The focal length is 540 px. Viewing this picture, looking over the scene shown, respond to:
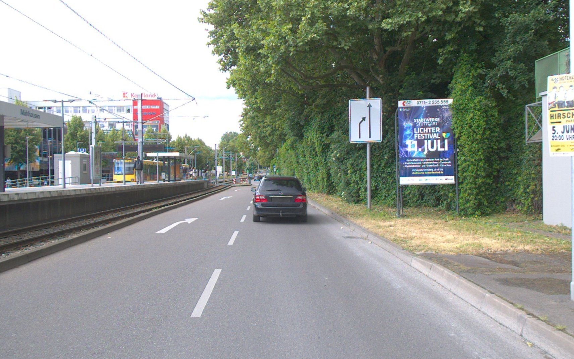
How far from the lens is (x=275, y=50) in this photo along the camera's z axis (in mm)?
19887

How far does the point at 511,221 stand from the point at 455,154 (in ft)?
10.3

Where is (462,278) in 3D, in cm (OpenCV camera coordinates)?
(233, 125, 718)

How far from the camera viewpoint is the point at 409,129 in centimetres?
1782

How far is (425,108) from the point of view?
17695 millimetres

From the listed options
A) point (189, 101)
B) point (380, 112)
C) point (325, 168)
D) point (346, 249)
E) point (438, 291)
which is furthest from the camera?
point (189, 101)

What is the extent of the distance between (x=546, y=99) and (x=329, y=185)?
19383mm

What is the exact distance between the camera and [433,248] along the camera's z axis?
10.0m

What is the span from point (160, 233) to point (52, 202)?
9.32 meters

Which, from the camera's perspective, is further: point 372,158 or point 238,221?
point 372,158

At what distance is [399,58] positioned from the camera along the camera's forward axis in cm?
2616

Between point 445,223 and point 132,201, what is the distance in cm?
2271

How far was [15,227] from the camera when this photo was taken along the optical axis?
17.7 meters

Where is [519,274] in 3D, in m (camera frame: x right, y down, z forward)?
(3.15, 1.22, 7.31)

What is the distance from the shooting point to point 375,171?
918 inches

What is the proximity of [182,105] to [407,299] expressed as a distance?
37.6m

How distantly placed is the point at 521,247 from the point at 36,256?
859 cm

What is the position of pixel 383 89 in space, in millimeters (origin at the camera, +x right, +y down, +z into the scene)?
(4120, -3677, 23212)

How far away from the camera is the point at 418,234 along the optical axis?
12424 mm

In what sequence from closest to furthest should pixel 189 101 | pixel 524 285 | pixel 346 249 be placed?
1. pixel 524 285
2. pixel 346 249
3. pixel 189 101

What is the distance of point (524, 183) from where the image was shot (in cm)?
1663

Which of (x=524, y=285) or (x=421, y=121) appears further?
(x=421, y=121)
